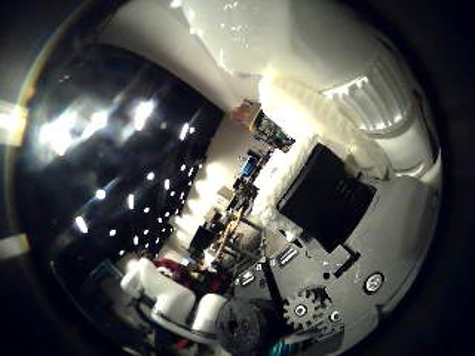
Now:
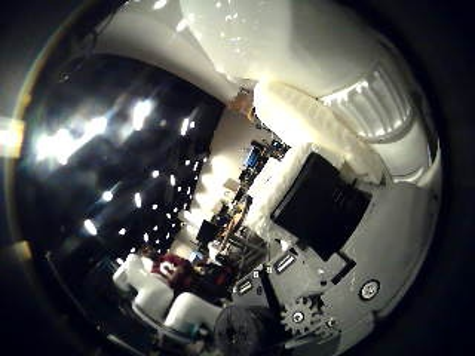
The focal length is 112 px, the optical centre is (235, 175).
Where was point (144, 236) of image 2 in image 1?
[134, 239]
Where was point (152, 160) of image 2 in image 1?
[151, 161]
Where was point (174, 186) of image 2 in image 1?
[167, 190]
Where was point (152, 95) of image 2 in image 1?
[153, 96]
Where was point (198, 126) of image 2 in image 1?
[196, 132]
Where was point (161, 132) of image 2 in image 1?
[160, 135]
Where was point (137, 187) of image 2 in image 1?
[132, 189]
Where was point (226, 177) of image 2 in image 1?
[220, 184]
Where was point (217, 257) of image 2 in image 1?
[212, 263]
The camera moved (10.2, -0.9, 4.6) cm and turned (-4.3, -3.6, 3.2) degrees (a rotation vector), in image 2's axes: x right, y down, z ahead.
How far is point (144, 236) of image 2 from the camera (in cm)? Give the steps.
In image 1: (134, 239)
Lens distortion: too large to triangulate
Estimated depth ≈ 384.9 cm
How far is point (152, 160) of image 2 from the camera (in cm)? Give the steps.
In image 1: (151, 161)
Lens distortion: too large to triangulate
Estimated depth ≈ 322.3 cm
